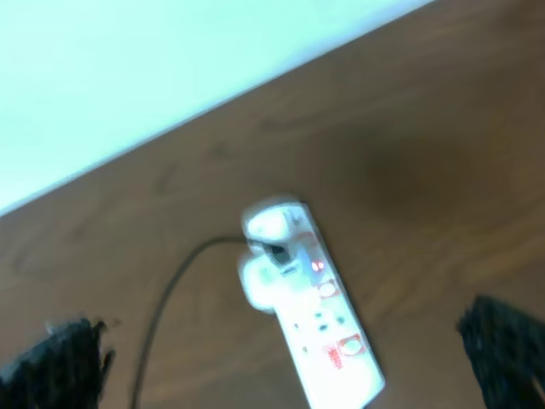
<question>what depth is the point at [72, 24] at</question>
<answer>38.9 centimetres</answer>
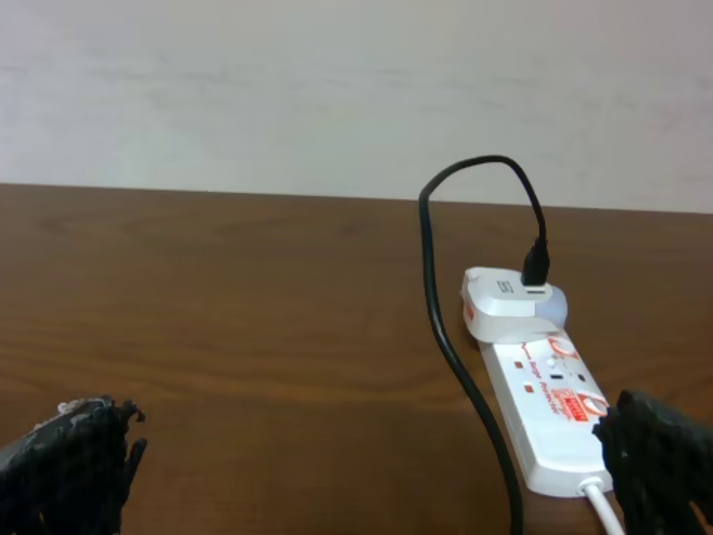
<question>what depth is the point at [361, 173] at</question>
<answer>61.4 centimetres</answer>
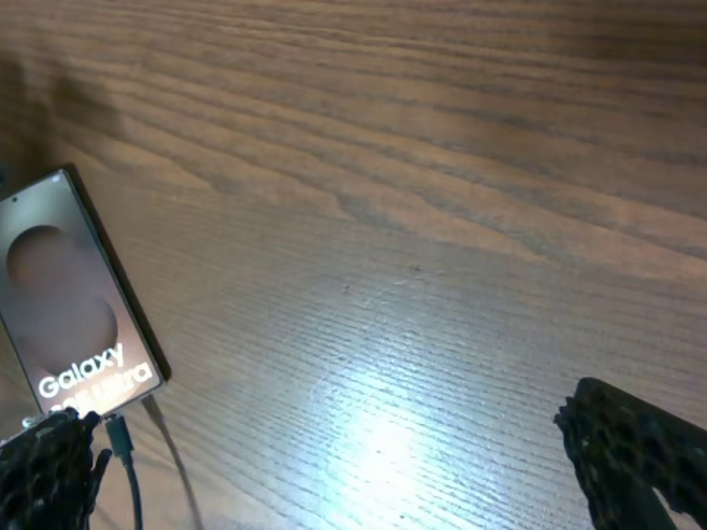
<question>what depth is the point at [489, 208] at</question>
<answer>23.1 centimetres</answer>
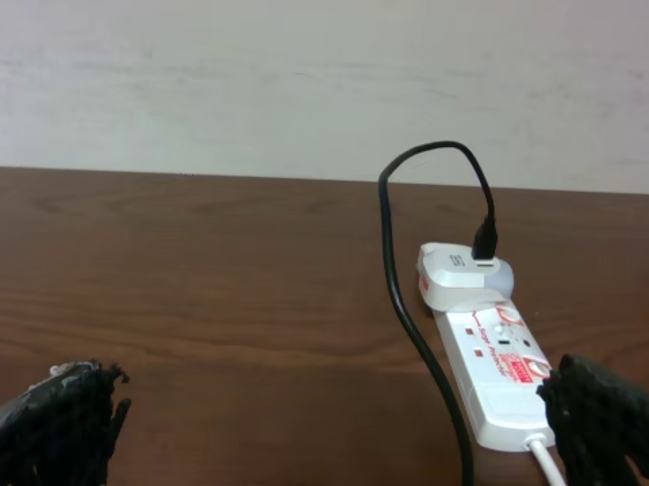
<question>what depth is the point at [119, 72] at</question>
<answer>55.6 centimetres</answer>
